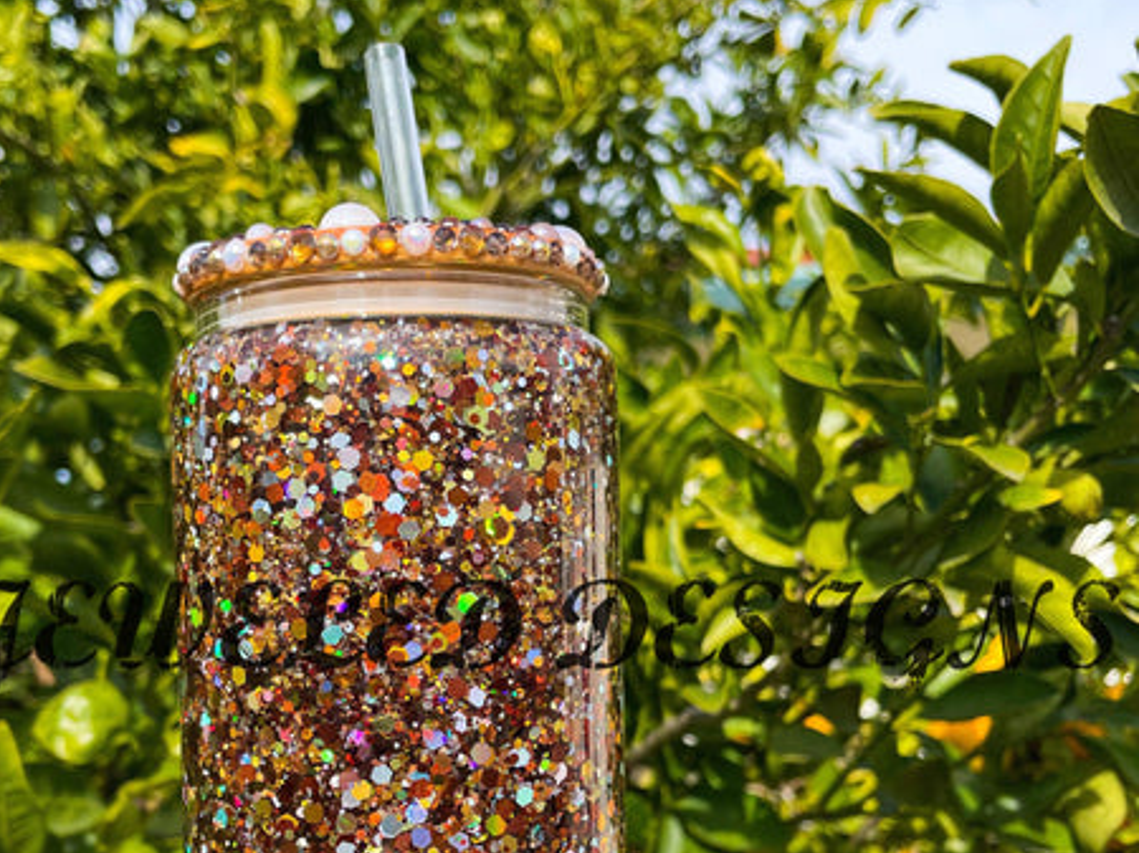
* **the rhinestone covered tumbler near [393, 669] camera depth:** 30.6 centimetres.
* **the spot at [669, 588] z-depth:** 45.0 centimetres.
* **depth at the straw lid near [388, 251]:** 30.2 centimetres.
